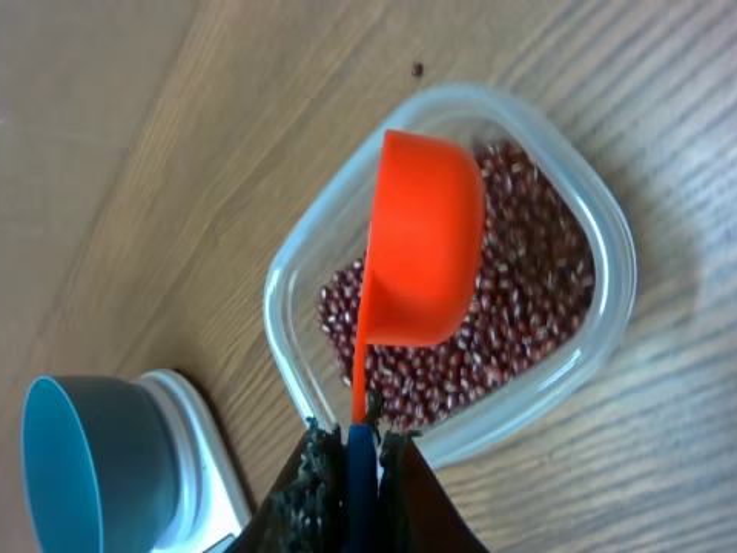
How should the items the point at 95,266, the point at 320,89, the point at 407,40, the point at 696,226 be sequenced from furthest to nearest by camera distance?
1. the point at 95,266
2. the point at 320,89
3. the point at 407,40
4. the point at 696,226

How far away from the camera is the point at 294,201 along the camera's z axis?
1.131 ft

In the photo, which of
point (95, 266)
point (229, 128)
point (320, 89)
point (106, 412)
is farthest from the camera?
point (95, 266)

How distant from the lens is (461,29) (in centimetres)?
25.5

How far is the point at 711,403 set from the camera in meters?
0.19

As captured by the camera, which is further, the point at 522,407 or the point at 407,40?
the point at 407,40

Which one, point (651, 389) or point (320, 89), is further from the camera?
point (320, 89)

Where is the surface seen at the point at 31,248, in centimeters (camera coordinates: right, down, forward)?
(-38.8, -3.3, 57.1)

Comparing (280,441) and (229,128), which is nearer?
(280,441)

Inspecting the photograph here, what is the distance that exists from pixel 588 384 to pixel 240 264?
0.868ft

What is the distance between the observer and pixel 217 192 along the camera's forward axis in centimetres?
40.6

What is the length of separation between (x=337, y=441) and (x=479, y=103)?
130 millimetres

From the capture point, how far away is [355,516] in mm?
74

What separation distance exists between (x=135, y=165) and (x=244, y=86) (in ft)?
0.61

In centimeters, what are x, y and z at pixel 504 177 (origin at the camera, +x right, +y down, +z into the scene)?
(5.6, -4.1, 20.7)

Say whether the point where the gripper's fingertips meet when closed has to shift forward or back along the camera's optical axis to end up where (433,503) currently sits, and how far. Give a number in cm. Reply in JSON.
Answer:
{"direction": "back", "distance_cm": 3.0}

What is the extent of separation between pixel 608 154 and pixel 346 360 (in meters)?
0.15

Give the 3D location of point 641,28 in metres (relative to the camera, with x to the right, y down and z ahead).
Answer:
(0.112, -0.102, 0.201)

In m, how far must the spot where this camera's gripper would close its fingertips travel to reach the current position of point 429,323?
0.05

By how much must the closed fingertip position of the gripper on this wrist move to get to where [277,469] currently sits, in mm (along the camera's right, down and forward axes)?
(-68, 108, 274)

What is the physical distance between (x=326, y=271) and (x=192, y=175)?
0.767ft

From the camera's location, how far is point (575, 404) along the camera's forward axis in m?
0.23

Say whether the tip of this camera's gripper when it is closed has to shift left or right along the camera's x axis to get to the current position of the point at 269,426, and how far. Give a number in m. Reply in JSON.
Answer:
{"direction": "left", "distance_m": 0.074}

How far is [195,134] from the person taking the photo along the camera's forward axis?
1.392ft

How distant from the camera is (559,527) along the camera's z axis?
233 mm

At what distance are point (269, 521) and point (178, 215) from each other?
425 millimetres

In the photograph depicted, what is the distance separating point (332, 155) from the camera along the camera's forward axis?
0.32 m
